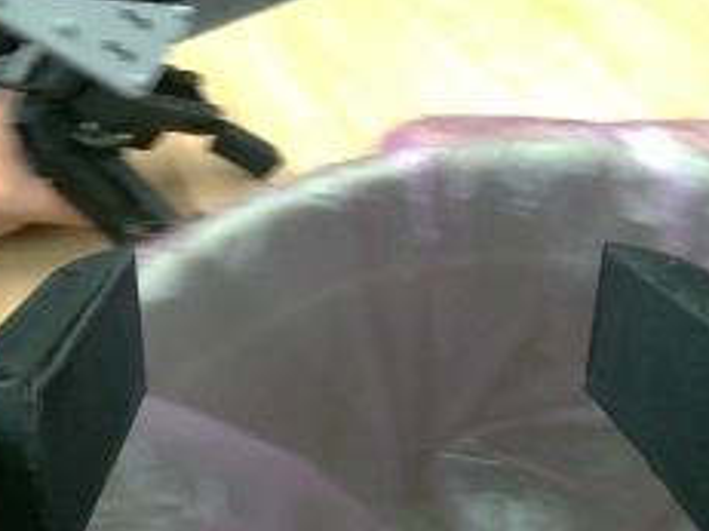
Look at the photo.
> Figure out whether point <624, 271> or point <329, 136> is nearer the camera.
point <624, 271>
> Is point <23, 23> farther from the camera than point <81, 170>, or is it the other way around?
point <81, 170>
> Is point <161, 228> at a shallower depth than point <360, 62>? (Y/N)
Y
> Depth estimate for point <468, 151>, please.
0.134 metres
